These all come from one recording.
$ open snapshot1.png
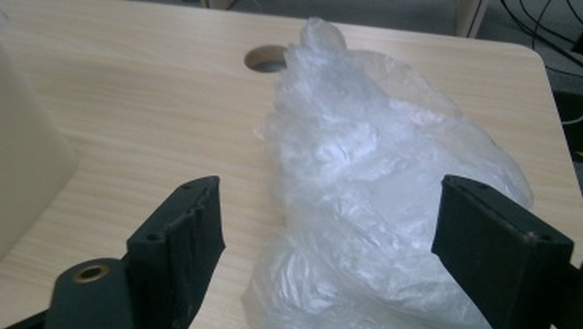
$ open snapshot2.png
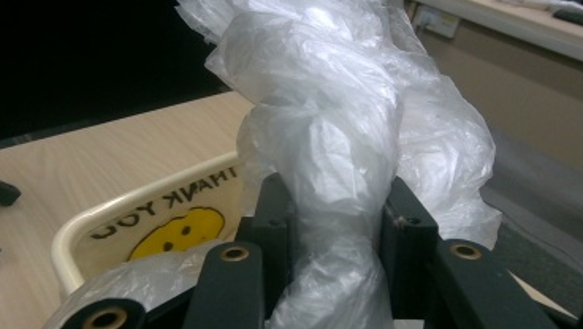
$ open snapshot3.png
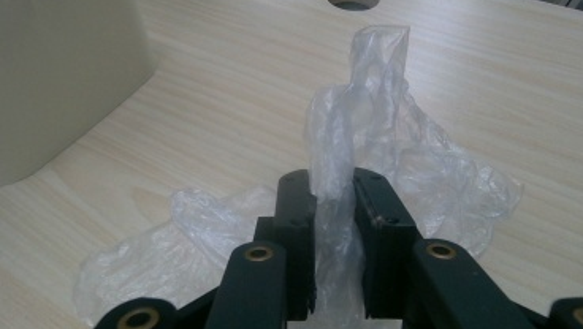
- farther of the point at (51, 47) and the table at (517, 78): The table at (517, 78).
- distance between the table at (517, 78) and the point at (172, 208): 0.259m.
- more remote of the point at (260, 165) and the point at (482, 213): The point at (260, 165).
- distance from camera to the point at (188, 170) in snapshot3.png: 0.205m.
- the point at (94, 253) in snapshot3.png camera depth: 0.174m.
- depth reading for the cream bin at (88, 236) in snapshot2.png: 0.202m.
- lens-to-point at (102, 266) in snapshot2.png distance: 0.225m.
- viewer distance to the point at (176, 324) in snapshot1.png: 0.069m.
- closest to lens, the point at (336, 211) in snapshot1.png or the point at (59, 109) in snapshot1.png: The point at (336, 211) in snapshot1.png.
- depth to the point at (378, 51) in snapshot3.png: 0.164m.
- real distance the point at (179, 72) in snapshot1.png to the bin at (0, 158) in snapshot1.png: 0.168m.
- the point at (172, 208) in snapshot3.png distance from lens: 0.181m.
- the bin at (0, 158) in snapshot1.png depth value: 0.191m.
